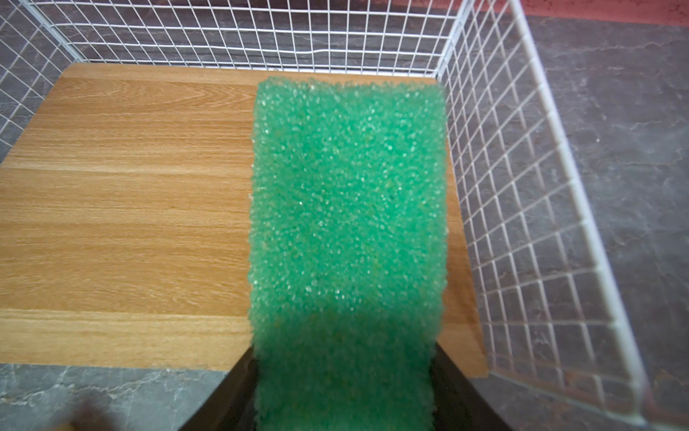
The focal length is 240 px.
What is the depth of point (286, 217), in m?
0.080
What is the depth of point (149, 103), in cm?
17.4
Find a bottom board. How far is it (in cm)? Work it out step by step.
Location: (125, 169)
Edge pixels: (208, 368), (219, 69)
Size in pixels = sqrt((219 - 208)**2 + (368 - 69)**2) = 299 px
True size ~ 18.9 cm
Distance from the camera = focal length * true size / size in pixels = 240 * 18.9 / 299 = 15.2 cm
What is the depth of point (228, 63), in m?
0.196
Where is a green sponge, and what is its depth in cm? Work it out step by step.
Location: (348, 274)
Edge pixels: (250, 254), (446, 258)
Size in pixels = sqrt((446 - 250)**2 + (258 - 254)**2) = 196 px
True size ~ 6.4 cm
Distance from the camera = focal length * true size / size in pixels = 240 * 6.4 / 196 = 7.8 cm
